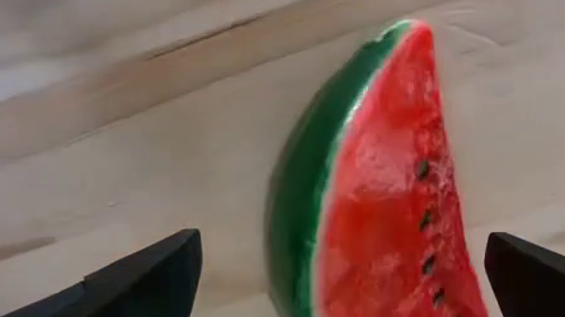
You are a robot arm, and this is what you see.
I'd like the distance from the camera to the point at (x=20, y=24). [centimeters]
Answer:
10.9 centimeters
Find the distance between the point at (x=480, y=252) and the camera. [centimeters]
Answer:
14.9 centimeters
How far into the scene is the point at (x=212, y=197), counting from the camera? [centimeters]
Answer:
13.3 centimeters
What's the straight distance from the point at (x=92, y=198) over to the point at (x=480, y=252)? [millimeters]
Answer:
137 millimeters
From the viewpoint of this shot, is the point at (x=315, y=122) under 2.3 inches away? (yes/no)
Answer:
no
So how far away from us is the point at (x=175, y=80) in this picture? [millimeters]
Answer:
117 millimeters
